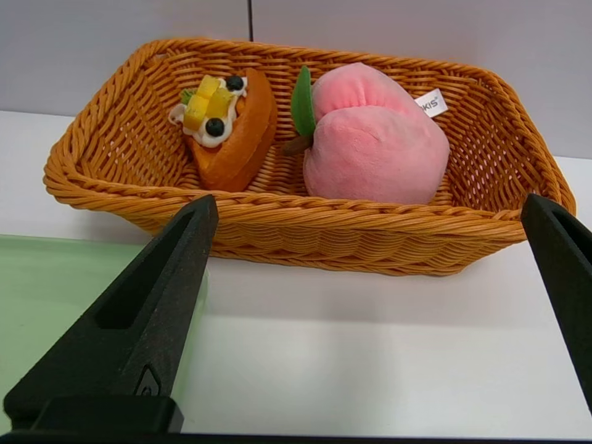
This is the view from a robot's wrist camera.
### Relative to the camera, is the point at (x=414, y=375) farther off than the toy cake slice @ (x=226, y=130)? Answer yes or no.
No

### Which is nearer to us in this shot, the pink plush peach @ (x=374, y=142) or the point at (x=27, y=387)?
The point at (x=27, y=387)

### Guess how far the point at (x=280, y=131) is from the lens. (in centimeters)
36.2 cm

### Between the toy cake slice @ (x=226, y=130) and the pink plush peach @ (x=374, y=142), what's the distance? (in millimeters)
110 mm

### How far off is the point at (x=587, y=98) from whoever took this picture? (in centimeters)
35.2 cm

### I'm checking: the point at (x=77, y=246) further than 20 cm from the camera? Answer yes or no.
Yes

